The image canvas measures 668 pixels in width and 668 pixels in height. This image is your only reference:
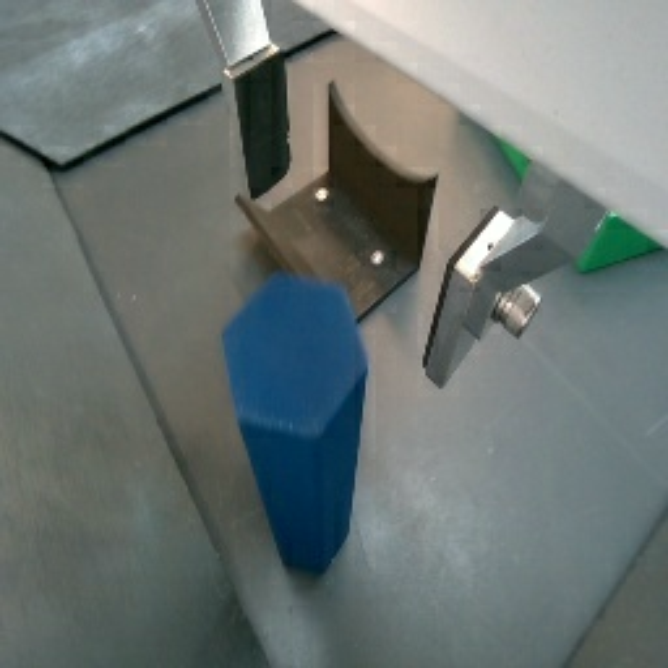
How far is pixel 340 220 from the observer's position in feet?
1.202

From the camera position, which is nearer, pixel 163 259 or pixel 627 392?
pixel 627 392

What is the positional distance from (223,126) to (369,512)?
342 mm

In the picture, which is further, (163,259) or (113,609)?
(163,259)

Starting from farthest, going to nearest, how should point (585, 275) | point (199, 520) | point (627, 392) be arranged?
point (585, 275) → point (627, 392) → point (199, 520)

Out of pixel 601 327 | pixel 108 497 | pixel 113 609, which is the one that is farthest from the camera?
pixel 601 327

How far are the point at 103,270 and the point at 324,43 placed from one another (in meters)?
0.346

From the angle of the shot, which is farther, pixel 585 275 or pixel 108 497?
pixel 585 275

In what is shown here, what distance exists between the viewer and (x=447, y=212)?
1.243 feet

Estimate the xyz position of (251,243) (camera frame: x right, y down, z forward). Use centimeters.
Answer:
(-6.7, -6.0, 36.3)

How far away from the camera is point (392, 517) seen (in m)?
0.259

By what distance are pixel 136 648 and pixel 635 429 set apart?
0.323 meters

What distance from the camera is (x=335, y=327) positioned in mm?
138

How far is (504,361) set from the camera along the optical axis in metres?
0.308

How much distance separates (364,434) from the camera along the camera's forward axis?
28.4cm

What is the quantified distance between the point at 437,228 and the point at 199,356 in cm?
22.3

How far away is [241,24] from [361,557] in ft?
0.719

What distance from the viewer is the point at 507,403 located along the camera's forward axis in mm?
293

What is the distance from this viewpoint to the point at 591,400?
11.51 inches

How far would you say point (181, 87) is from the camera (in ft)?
1.475

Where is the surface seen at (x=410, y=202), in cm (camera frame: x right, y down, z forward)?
(6.5, -7.6, 31.5)

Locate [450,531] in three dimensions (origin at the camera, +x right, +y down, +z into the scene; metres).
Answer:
(0.078, 0.093, 0.254)

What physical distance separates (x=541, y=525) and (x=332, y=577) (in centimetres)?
13.4
